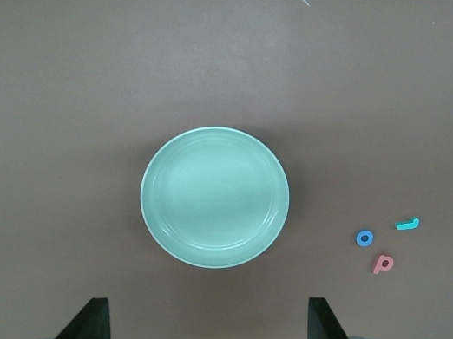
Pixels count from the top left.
Input: What is the fingertip distance to the green plate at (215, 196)? Say it as you would aloud.
Output: three hundred seven millimetres
